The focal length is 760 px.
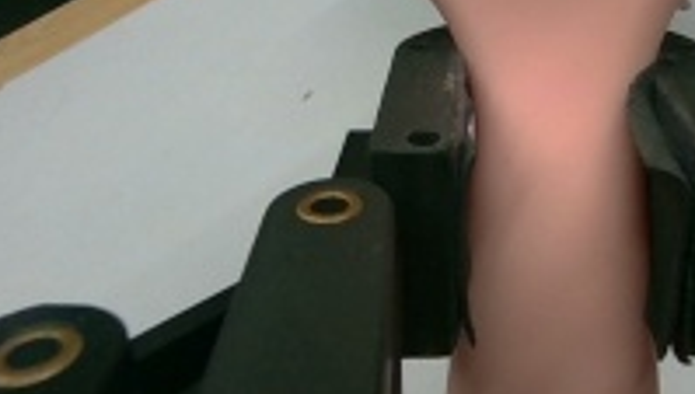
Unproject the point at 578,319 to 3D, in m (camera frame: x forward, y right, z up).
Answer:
(0.085, 0.026, -0.014)

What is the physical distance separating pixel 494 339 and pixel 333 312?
0.100 feet

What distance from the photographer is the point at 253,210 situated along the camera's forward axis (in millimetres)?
274

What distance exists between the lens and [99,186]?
31.5 centimetres

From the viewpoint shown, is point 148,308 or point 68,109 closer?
point 148,308

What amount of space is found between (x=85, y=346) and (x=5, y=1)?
5.707ft

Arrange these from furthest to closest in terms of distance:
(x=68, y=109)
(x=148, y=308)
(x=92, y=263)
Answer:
(x=68, y=109)
(x=92, y=263)
(x=148, y=308)

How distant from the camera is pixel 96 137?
34.1 cm

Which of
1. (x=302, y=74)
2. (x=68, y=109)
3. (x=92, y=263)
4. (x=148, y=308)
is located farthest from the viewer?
(x=68, y=109)

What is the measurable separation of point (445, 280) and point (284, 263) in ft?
0.064

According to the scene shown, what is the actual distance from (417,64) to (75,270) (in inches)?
8.52

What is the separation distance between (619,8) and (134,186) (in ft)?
0.805

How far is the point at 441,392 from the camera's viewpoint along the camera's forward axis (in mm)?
201

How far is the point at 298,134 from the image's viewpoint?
0.961 feet

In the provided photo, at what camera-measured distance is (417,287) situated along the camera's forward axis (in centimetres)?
8.3

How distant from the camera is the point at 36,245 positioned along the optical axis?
304mm

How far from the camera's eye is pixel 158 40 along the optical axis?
38.2 cm

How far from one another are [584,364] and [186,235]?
0.210 m

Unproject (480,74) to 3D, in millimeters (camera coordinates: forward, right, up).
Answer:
(95, 17, 16)

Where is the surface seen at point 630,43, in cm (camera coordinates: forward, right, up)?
(8.9, 3.5, 1.9)

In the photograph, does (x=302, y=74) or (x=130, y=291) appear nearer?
(x=130, y=291)

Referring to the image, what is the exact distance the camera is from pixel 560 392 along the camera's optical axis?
3.28 inches

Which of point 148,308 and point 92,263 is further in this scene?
point 92,263
